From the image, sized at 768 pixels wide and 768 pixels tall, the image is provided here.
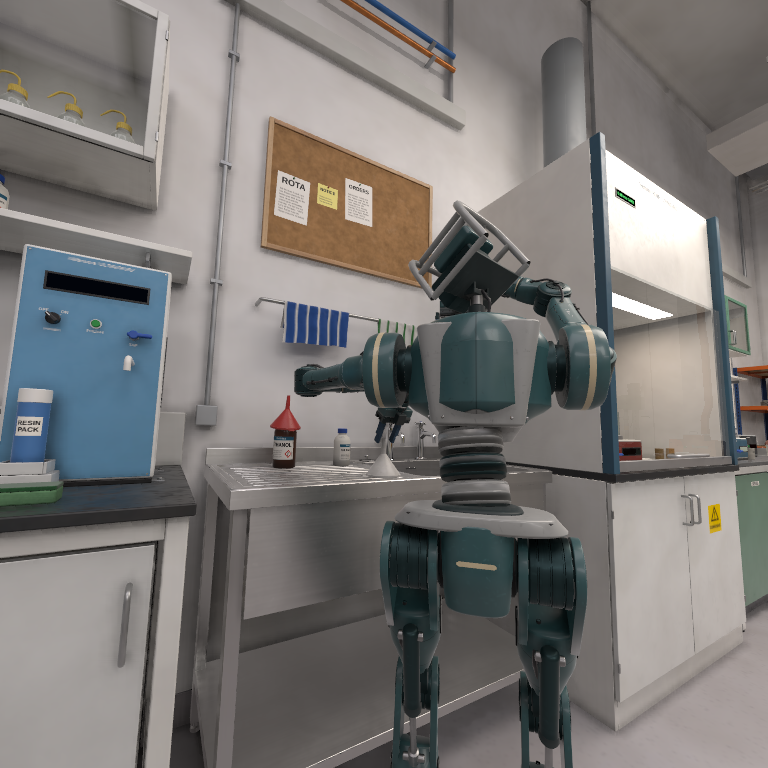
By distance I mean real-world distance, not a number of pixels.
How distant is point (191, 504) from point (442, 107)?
2411 mm

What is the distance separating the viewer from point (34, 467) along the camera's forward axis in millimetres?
784

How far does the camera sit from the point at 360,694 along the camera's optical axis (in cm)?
120.2

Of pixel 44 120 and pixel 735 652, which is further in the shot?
pixel 735 652

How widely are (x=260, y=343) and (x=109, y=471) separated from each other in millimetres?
770

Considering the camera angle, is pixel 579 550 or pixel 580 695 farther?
pixel 580 695

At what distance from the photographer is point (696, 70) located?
12.207 feet

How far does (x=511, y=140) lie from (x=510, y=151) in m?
0.086

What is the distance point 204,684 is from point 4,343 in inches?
49.67

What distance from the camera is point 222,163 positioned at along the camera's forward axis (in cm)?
151.7

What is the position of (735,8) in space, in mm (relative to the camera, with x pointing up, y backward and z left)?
(3183, -3171, -2980)

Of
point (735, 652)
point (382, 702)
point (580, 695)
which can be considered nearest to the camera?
point (382, 702)

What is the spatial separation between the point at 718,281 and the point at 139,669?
9.647ft

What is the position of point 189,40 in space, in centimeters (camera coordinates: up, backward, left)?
(139.3, -151.6, 78.9)

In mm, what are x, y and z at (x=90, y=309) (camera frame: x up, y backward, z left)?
(182, -915, 718)

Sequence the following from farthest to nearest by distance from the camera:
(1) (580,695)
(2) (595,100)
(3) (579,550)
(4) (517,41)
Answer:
(2) (595,100), (4) (517,41), (1) (580,695), (3) (579,550)

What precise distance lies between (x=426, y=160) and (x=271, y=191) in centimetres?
97.6

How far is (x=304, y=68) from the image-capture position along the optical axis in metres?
1.771

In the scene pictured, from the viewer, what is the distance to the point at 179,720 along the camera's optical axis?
1.304 m

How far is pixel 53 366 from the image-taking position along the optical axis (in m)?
0.871

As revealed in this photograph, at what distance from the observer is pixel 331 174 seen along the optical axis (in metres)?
1.781

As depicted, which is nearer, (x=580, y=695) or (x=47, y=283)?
(x=47, y=283)

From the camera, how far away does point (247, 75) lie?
64.06 inches
